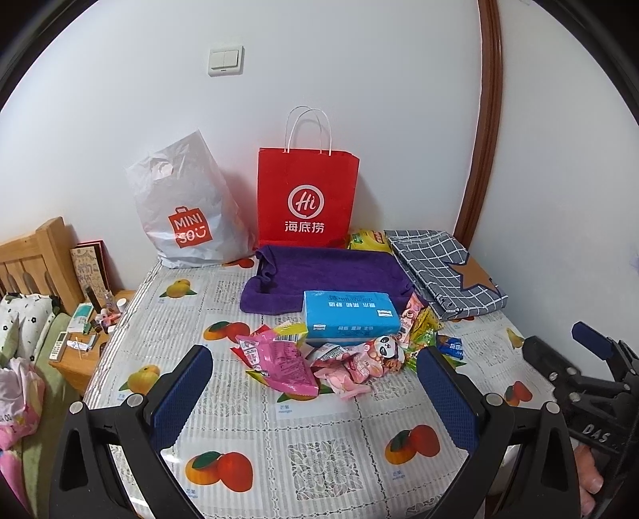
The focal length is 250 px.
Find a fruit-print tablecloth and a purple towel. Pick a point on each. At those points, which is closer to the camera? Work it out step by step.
Fruit-print tablecloth: at (320, 451), depth ≈ 24.3 cm
Purple towel: at (332, 276), depth ≈ 57.6 cm
Comparison: 24.3 < 57.6
Closer: fruit-print tablecloth
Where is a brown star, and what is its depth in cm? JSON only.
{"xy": [474, 273], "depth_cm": 58.4}
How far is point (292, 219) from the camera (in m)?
0.580
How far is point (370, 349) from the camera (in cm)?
33.8
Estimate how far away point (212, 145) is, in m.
0.533
